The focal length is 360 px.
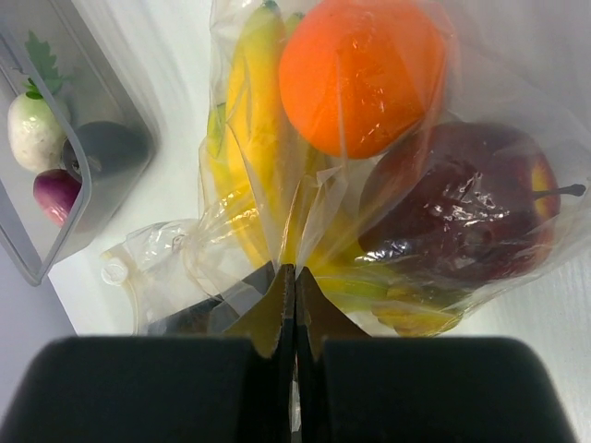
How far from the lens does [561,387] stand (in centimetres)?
20.9

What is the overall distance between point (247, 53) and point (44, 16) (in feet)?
1.141

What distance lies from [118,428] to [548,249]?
204 millimetres

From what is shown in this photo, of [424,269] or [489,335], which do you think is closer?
[424,269]

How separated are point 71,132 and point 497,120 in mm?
277

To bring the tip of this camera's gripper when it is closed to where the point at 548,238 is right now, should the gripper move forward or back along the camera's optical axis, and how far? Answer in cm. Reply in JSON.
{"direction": "forward", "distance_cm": 2.4}

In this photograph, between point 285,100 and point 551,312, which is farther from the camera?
point 551,312

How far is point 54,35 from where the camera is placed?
1.232ft

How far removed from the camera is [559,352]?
20.4cm

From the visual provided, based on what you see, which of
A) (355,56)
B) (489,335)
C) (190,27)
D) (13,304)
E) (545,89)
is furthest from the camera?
(13,304)

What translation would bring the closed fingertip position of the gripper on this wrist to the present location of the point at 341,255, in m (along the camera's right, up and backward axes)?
(0.020, 0.007, -0.007)

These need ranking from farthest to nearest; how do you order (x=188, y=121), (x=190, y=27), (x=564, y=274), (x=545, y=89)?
(x=188, y=121) > (x=190, y=27) > (x=564, y=274) > (x=545, y=89)

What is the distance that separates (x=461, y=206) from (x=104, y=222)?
0.416m

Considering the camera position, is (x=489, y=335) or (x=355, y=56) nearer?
(x=355, y=56)

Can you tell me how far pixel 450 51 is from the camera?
0.591 ft

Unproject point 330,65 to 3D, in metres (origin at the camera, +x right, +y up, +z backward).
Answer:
(0.013, 0.065, -0.147)

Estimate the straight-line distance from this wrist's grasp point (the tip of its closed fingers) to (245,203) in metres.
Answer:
0.048

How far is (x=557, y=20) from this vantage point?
6.17 inches

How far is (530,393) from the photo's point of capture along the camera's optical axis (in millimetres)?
30

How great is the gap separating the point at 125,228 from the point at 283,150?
0.351m

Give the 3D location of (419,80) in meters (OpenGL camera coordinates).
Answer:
(0.053, 0.064, -0.158)

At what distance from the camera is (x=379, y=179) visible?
16.0 cm

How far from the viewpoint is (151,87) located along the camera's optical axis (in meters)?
0.325

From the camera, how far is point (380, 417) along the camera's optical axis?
2.9cm

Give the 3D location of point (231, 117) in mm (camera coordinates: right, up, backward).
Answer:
(-33, 53, -176)

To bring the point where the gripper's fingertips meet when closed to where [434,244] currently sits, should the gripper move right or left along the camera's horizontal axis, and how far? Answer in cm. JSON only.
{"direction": "right", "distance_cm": 6.2}

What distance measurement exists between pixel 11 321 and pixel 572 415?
2.739 feet
